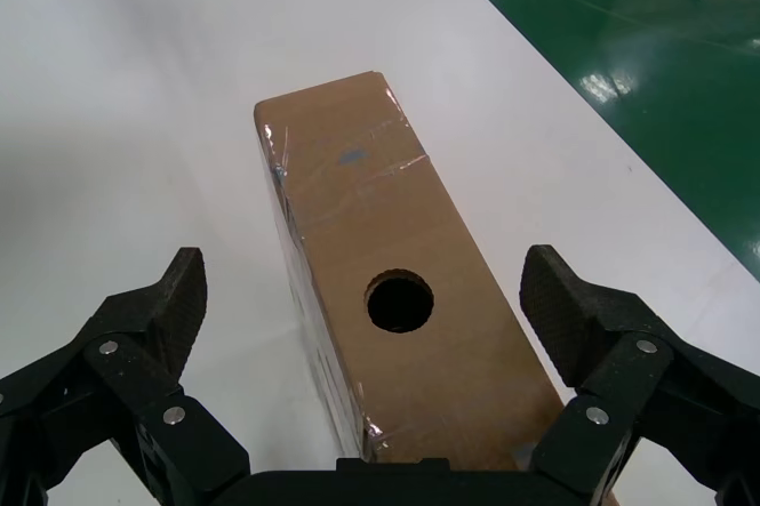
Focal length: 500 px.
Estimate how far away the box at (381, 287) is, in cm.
13.8
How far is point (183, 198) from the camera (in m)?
0.454
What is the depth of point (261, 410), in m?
0.362
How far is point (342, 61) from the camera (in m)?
0.524
